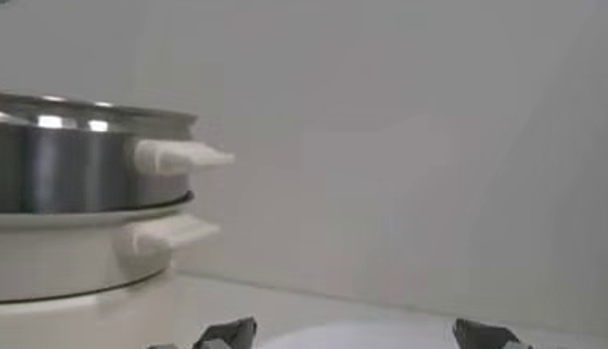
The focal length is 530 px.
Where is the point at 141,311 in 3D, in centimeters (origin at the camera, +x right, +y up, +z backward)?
(-12.7, -10.8, -41.2)

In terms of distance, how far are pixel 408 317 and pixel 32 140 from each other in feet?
1.58

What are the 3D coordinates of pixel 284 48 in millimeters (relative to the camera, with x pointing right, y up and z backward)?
(-25, 163, -697)

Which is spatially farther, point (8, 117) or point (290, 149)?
point (290, 149)

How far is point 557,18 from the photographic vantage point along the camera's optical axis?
0.63 m

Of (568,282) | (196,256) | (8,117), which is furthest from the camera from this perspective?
(196,256)

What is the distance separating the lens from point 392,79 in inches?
26.40

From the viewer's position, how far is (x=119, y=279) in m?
0.39

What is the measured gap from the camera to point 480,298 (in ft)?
2.20

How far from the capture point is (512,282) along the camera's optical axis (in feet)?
2.17

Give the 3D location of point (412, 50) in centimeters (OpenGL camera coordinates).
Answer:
(13.7, 15.5, -66.3)

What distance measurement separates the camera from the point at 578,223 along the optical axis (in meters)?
0.64

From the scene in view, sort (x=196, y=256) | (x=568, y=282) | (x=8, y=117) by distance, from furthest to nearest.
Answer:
1. (x=196, y=256)
2. (x=568, y=282)
3. (x=8, y=117)

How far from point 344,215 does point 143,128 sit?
1.193 ft

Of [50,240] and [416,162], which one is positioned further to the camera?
[416,162]

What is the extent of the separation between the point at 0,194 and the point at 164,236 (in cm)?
10.6

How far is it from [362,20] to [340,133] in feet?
0.48

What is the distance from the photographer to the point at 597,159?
0.63m

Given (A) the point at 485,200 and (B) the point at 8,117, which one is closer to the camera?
(B) the point at 8,117

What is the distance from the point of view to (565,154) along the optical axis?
0.64m

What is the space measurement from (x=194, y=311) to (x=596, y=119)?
0.54 m

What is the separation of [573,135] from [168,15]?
0.55 m

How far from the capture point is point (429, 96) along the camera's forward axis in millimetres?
663
